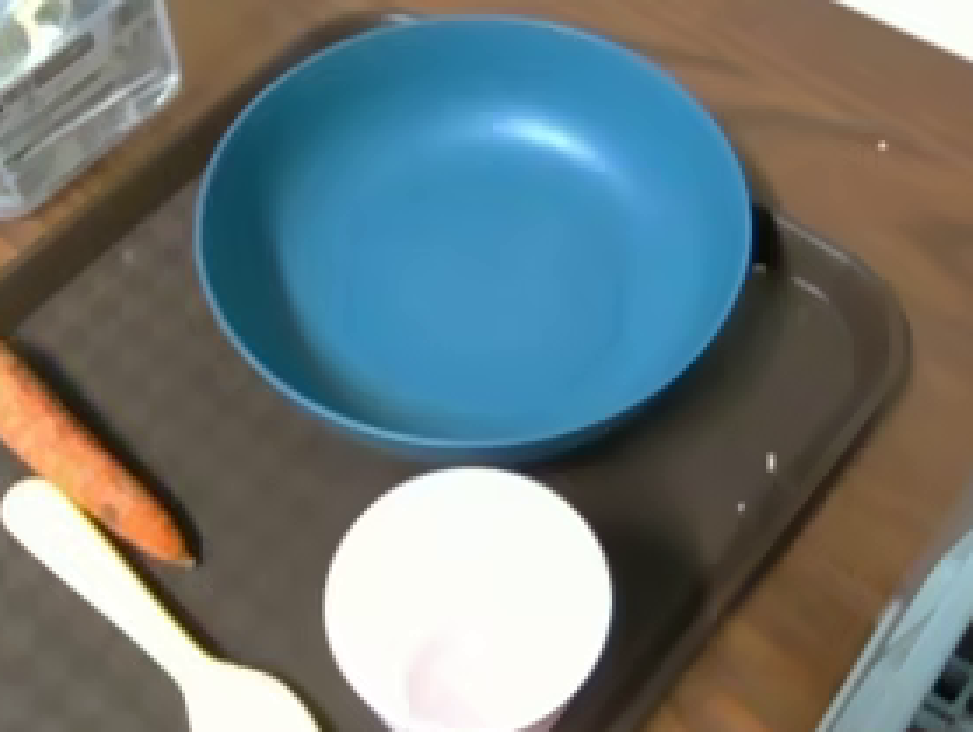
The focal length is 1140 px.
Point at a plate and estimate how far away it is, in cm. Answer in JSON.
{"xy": [467, 222], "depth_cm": 46.5}
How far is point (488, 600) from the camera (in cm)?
30.4
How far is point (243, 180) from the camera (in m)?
0.435
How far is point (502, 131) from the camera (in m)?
0.472
